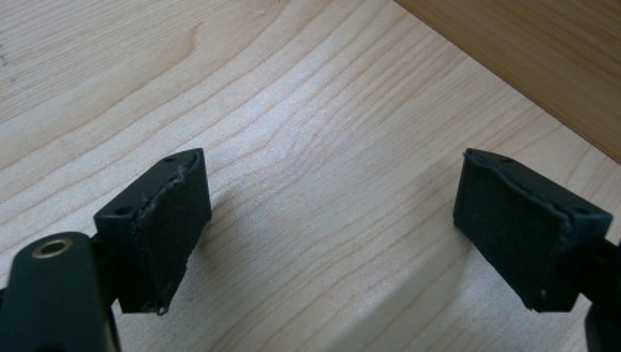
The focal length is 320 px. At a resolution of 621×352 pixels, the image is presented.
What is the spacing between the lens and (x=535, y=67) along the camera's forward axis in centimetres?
11.0

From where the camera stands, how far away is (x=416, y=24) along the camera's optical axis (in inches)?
5.30

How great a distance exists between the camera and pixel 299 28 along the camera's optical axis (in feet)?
0.436

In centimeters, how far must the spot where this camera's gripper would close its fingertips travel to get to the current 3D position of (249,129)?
3.6

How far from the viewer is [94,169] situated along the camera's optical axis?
0.347 ft

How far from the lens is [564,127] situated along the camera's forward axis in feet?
0.373

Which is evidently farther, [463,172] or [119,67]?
[119,67]

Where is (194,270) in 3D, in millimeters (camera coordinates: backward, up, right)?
(-93, -28, -34)

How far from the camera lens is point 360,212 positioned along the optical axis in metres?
0.101

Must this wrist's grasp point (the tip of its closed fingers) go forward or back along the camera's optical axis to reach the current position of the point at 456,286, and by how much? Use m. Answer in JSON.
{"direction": "back", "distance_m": 0.020}

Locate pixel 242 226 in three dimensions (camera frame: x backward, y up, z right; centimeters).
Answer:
(-9.8, -1.6, -2.1)

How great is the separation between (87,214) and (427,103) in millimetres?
121

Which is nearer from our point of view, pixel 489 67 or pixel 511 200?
pixel 511 200

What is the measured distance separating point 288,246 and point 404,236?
3.5 centimetres

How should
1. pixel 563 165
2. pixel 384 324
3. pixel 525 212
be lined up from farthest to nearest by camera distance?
pixel 563 165, pixel 384 324, pixel 525 212

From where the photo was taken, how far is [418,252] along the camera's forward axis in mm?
96

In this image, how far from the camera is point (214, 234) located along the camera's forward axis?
0.097m

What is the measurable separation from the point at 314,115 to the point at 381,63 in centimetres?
3.6

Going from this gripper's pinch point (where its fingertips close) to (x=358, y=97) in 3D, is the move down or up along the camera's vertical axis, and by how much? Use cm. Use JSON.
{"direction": "up", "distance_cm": 3.1}

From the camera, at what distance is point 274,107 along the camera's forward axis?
0.116 m

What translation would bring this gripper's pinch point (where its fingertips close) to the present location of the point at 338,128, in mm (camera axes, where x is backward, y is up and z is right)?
(-1, 19, 0)

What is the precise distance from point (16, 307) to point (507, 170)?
0.096 metres

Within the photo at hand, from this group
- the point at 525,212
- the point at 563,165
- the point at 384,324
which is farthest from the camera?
the point at 563,165

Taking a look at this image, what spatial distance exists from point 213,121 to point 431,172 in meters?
0.078

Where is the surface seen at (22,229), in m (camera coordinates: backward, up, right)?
(-0.097, -0.016, -0.089)
